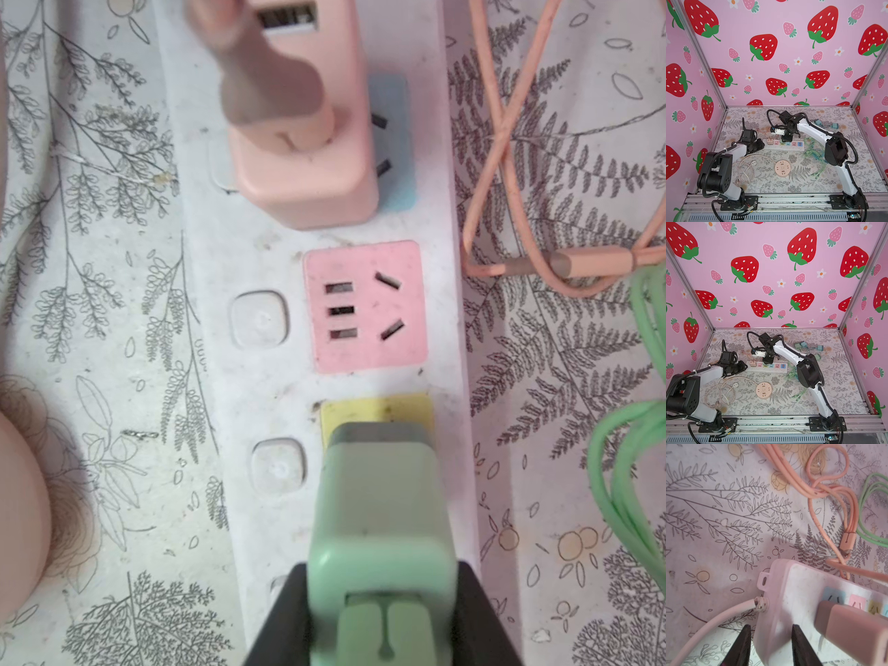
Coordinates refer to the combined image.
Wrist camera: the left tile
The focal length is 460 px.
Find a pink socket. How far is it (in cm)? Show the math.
Location: (366, 304)
Opposite edges: (311, 314), (425, 301)
Span in the image = √((425 - 311)² + (314 - 301)²) = 115 px
Real span ≈ 3.3 cm
Distance = focal length × real span / span in the image = 460 × 3.3 / 115 = 13.2 cm
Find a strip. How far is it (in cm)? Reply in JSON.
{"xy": [189, 216], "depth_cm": 13.0}
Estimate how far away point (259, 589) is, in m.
0.145
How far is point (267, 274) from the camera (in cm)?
13.2
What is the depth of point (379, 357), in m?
0.136
